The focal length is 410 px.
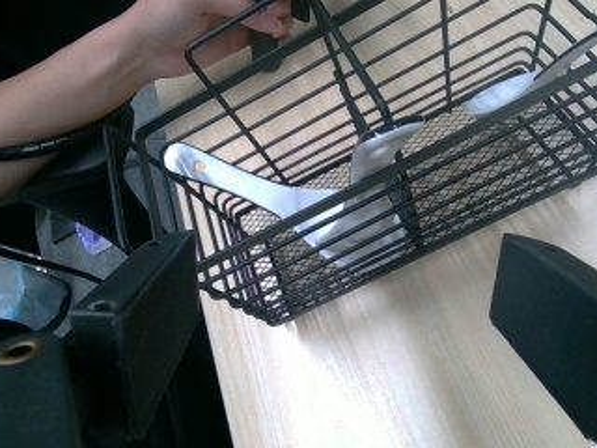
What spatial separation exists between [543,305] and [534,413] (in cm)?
15.9

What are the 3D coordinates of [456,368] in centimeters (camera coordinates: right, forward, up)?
(8.7, 22.0, -7.9)

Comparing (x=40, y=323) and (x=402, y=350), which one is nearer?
(x=402, y=350)

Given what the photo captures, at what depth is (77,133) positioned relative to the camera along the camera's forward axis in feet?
1.104

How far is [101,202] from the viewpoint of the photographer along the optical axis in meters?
0.435

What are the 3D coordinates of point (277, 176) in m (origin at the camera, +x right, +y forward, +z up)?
(-0.016, 0.308, 0.036)

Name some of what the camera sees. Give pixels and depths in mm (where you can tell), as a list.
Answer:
- spoon (284, 200): 216 mm
- basket (396, 159)

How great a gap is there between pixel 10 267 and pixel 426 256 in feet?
3.731

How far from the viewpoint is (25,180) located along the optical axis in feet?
1.138

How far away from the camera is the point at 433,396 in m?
0.219

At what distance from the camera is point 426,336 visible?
9.13 inches

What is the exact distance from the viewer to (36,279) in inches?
43.20

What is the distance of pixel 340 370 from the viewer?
0.242 metres

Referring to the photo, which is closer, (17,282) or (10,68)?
(17,282)

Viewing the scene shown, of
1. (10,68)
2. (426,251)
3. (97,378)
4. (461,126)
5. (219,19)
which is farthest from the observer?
(10,68)

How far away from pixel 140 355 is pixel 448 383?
19.6 cm

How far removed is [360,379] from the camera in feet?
0.773

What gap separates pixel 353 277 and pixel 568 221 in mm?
127
